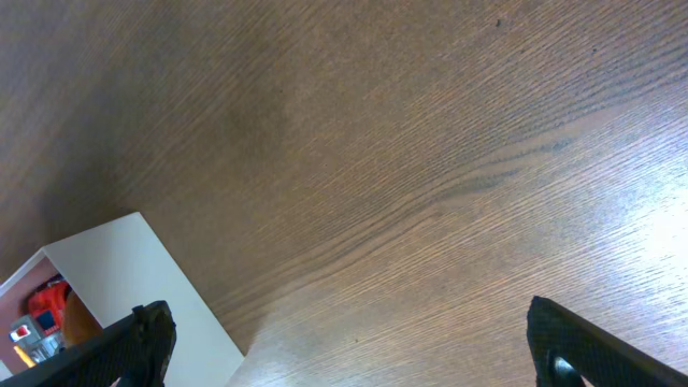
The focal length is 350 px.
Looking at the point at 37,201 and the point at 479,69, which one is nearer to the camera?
the point at 479,69

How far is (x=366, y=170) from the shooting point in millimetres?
277

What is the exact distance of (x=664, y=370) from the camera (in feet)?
0.200

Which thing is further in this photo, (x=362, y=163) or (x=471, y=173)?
(x=362, y=163)

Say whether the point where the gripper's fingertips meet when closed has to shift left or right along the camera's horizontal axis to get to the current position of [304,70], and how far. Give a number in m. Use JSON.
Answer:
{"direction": "left", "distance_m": 0.028}

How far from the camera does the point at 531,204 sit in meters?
0.249

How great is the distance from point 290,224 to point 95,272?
16.9 cm

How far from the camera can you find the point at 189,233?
13.57 inches

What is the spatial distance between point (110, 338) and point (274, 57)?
0.802 feet

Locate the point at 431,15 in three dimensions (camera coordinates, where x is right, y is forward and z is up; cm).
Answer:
(6.2, 23.7, 12.1)

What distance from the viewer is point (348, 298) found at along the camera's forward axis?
31.1 cm

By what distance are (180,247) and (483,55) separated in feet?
1.055

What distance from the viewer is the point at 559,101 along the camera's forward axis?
0.748ft

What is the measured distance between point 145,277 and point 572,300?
36.1 cm

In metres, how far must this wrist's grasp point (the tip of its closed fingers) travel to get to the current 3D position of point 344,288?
0.221

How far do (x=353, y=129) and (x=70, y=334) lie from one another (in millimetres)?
300

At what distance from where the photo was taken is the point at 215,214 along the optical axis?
0.329 meters

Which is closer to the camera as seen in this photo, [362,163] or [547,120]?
[547,120]

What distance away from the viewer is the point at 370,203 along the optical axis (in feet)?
0.929

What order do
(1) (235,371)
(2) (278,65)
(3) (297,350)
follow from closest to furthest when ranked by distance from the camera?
(2) (278,65) → (3) (297,350) → (1) (235,371)

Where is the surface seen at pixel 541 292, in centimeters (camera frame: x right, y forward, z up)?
(15.2, 26.2, -7.6)

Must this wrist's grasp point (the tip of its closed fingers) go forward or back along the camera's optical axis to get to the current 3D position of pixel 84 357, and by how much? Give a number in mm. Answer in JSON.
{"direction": "back", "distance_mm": 28}

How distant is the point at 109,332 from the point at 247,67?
248 mm

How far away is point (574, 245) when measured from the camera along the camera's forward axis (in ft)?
0.812

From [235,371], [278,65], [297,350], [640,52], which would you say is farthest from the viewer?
[235,371]

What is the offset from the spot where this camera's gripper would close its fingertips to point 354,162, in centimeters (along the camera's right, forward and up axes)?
(1.1, 18.4, 5.8)

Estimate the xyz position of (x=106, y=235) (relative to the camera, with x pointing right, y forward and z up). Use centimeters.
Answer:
(-21.3, 31.5, -4.0)
